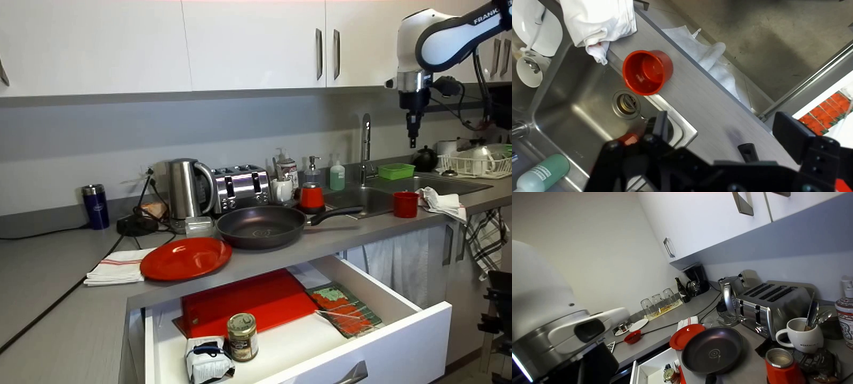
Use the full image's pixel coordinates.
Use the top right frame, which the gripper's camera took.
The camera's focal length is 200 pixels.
Is the red cup at pixel (x=647, y=72) more than 0.8m from where the picture was taken?
(A) No
(B) Yes
-> A
From this vantage point, how far off is pixel (x=828, y=108)?
(A) 0.557m
(B) 0.337m
-> A
Pixel (x=788, y=70) vs the counter at pixel (x=699, y=101): is the first one nearer the camera?
(A) Yes
(B) No
-> B
Estimate the camera's range to pixel (x=689, y=94).
(A) 0.452m
(B) 3.881m
(C) 1.895m
(D) 0.925m
-> A
Quick one: pixel (x=716, y=89) nearer the lens than pixel (x=754, y=113)?
(A) Yes
(B) No
-> A
From this vantage point, how far off is pixel (x=811, y=45)?
(A) 1.169m
(B) 1.737m
-> A
